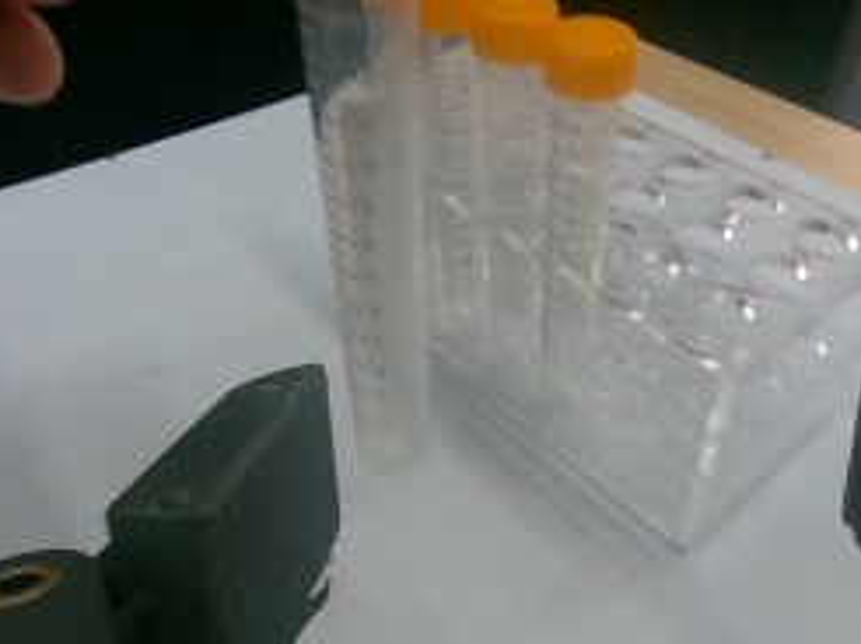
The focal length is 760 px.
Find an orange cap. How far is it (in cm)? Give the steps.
Position in the image: (593, 43)
Endpoints: (547, 57), (635, 57)
Span in the image = 635 − 547 = 88 px
Physical span ≈ 1.9 cm
Distance = focal length × physical span / span in the image = 760 × 1.9 / 88 = 16.4 cm
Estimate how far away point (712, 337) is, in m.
0.18
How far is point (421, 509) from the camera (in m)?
0.23
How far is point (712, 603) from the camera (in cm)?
20.9
